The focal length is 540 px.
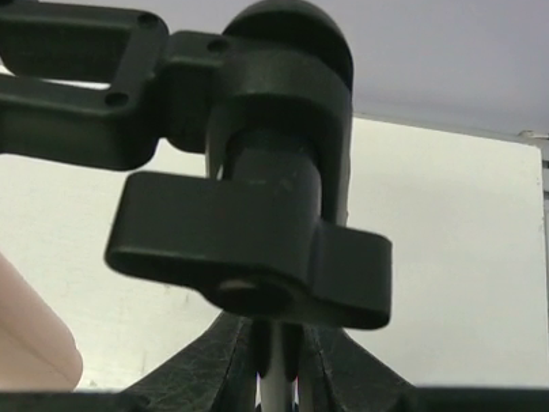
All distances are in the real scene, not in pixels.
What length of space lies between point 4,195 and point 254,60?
372 mm

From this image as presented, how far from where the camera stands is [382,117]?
45.4 centimetres

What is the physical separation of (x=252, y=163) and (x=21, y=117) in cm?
4.8

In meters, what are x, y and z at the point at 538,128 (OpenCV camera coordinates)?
(0.224, -0.065, 0.450)

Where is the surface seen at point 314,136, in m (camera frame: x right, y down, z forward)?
(0.007, -0.011, 0.089)

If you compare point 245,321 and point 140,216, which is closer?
point 140,216

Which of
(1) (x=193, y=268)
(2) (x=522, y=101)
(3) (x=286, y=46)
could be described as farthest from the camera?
(2) (x=522, y=101)

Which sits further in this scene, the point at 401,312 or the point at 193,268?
the point at 401,312

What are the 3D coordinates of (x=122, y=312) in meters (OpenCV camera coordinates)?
(-0.105, 0.074, 0.369)

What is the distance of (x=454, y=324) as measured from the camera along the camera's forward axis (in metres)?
0.37

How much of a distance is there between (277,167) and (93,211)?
0.35 meters

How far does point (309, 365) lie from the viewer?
93mm

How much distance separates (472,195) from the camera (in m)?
0.42

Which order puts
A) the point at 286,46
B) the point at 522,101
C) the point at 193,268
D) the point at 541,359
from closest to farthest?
the point at 193,268
the point at 286,46
the point at 541,359
the point at 522,101

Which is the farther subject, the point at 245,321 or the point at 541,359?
the point at 541,359

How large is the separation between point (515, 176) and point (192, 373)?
0.40 meters

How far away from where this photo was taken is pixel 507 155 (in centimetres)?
43.3

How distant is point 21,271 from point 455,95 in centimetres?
35.6

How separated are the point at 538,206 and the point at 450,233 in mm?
78

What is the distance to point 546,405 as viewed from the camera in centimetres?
3.3

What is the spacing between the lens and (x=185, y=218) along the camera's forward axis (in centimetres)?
7.2

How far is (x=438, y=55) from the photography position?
1.297 feet

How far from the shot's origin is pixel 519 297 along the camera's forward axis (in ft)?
1.25
